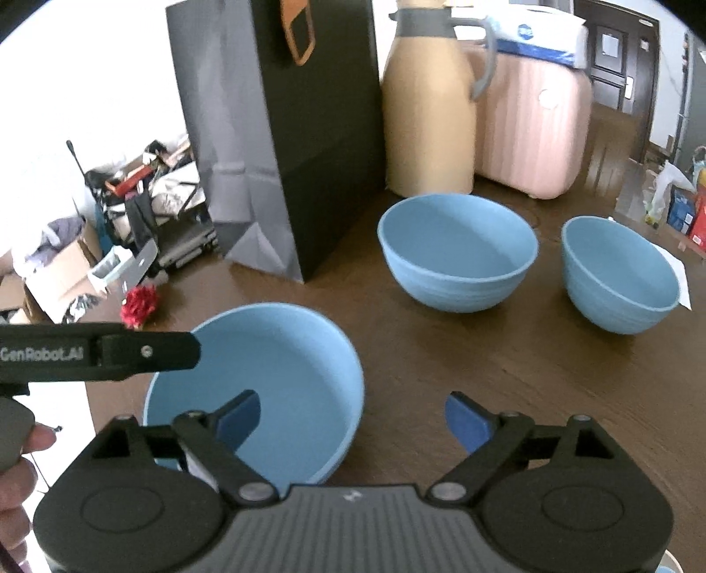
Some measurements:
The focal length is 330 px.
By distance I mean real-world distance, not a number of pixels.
Input: Can you measure the point at (324,512) to the point at (138,397)?
Output: 0.316 m
Input: If I'm looking through this camera, how far away is the point at (141,183)?
Output: 1.524 m
Input: Determine whether the point at (310,444) is located at a distance greater than 0.15 m from the camera.
Output: Yes
